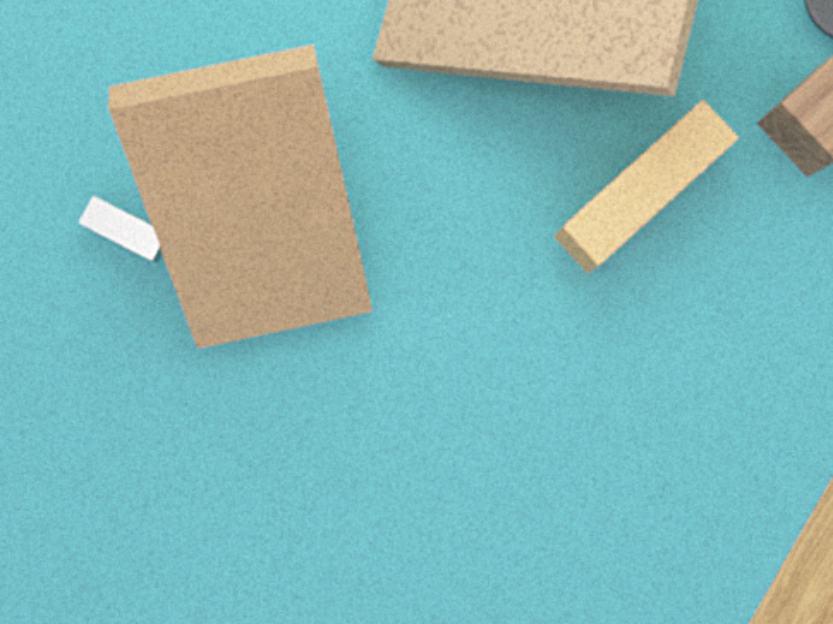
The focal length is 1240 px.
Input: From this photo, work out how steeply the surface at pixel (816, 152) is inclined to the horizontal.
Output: 89°
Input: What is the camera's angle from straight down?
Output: 4°
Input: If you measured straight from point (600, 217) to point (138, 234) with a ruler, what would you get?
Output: 332 mm
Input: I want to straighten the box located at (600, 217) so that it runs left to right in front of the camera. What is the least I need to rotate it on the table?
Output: 42°
